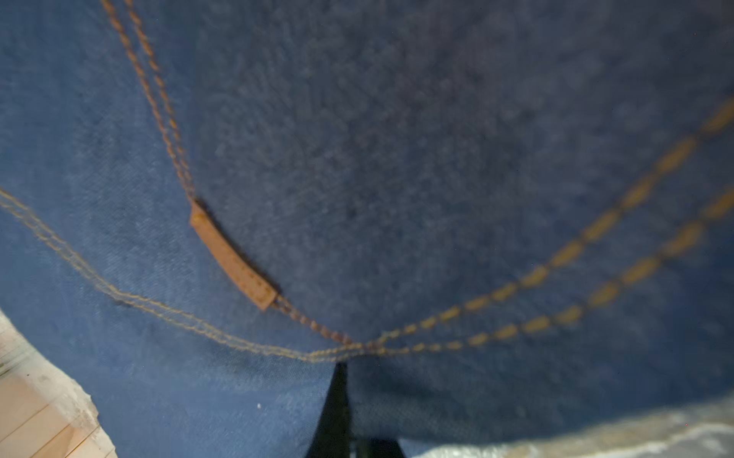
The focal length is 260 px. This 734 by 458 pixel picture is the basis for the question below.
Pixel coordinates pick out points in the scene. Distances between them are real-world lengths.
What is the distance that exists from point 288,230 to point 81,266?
0.393 feet

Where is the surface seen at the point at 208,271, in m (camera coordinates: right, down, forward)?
(-0.053, 0.015, 0.094)

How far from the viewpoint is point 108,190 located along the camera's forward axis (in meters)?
0.090

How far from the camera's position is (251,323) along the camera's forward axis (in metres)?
0.099

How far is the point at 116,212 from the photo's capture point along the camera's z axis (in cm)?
9.3

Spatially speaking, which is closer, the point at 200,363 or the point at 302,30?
the point at 302,30

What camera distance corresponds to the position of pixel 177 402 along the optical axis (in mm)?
150

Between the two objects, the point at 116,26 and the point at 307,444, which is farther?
the point at 307,444

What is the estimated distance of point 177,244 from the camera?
9.2 cm

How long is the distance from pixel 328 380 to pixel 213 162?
0.079 meters

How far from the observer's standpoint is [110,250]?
0.105 meters

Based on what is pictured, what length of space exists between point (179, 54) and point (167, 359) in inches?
5.26

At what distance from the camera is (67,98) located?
0.262 ft

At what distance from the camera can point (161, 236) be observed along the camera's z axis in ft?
0.302

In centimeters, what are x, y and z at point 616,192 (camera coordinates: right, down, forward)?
(4.8, -0.6, 4.7)

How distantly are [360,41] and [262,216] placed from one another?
1.91 inches

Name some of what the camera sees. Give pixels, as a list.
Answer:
- dark navy denim trousers (397, 159)

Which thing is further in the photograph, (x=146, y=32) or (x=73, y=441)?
(x=73, y=441)
